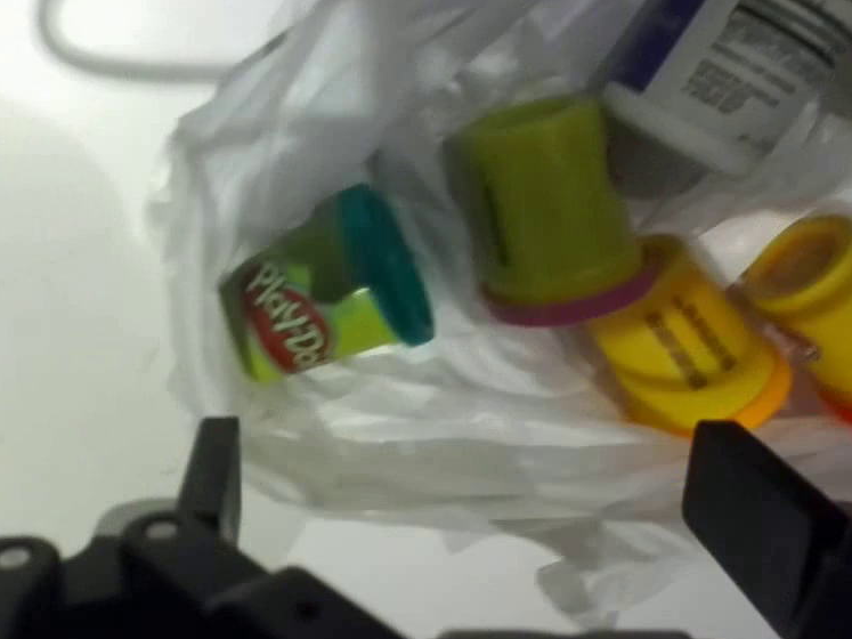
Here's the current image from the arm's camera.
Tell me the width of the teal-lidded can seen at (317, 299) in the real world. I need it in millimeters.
Roughly 40 millimeters
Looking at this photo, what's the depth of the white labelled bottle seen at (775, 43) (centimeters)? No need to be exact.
Roughly 21 centimeters
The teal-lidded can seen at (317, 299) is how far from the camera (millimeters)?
Roughly 230 millimeters
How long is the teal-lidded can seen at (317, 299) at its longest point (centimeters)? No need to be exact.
Roughly 6 centimeters
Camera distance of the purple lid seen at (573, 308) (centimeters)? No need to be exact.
Roughly 23 centimeters
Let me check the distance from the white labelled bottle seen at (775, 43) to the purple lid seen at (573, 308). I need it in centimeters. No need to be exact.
Roughly 8 centimeters
